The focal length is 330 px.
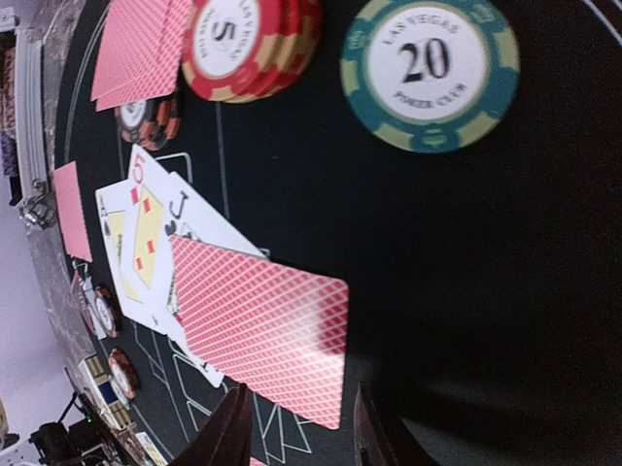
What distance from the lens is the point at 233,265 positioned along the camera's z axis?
119 mm

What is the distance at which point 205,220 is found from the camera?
0.12 m

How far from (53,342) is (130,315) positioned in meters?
0.66

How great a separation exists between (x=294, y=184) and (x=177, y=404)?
180 millimetres

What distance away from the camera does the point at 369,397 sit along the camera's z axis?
0.09 metres

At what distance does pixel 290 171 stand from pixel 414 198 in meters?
0.04

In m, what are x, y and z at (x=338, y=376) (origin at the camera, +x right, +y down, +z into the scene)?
(0.012, 0.047, 0.102)

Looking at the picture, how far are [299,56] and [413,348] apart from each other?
8.2 centimetres

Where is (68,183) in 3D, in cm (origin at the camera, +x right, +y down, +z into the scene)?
(-19.8, -4.3, 23.2)

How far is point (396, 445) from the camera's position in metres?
0.06

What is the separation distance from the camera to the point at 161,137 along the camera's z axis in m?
0.13

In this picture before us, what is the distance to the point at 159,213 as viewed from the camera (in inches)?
5.65

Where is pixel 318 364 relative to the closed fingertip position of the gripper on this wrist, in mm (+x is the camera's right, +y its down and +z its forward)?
(5, -8, 12)

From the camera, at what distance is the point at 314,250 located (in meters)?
0.10

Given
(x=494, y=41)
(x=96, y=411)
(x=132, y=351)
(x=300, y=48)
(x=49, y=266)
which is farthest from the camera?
(x=96, y=411)

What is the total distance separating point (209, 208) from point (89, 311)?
20.9 centimetres

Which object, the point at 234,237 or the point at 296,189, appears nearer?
the point at 296,189

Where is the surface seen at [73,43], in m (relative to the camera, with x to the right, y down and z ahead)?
(-0.181, -0.150, 0.190)

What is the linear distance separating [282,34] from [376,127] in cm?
3.2

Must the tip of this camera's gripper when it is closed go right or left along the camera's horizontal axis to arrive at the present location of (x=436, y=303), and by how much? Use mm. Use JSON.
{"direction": "right", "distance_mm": 33}

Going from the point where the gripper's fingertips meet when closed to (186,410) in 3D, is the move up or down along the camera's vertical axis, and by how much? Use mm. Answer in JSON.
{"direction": "down", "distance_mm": 63}

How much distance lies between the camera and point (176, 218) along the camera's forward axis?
0.447 ft

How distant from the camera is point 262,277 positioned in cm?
11.1

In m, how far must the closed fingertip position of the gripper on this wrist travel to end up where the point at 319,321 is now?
0.03

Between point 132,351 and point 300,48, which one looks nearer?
point 300,48

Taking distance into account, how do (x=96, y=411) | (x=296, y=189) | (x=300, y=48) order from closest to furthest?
1. (x=300, y=48)
2. (x=296, y=189)
3. (x=96, y=411)

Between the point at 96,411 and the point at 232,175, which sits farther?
the point at 96,411
